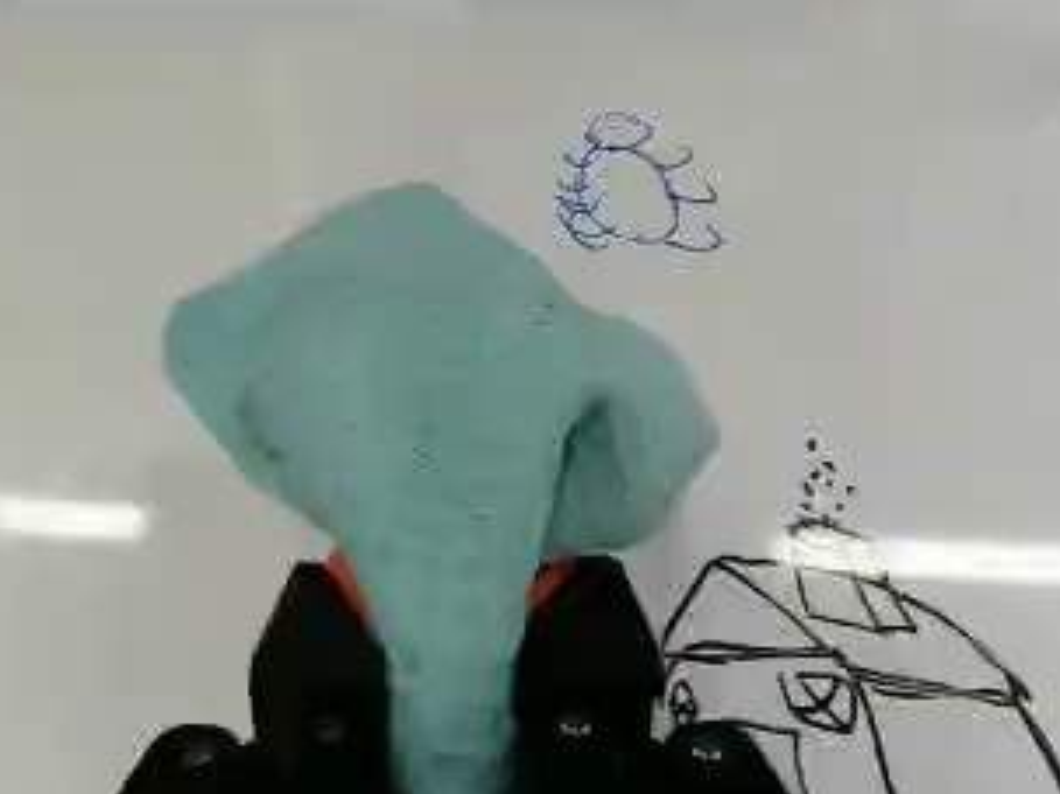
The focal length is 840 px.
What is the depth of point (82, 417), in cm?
33.7
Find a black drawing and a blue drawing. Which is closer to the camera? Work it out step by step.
Black drawing: at (897, 729), depth ~ 25.8 cm
Blue drawing: at (617, 194), depth ~ 39.6 cm
Compare the depths: 25.8 < 39.6
Answer: black drawing
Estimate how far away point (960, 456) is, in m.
0.310
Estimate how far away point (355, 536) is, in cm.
15.0
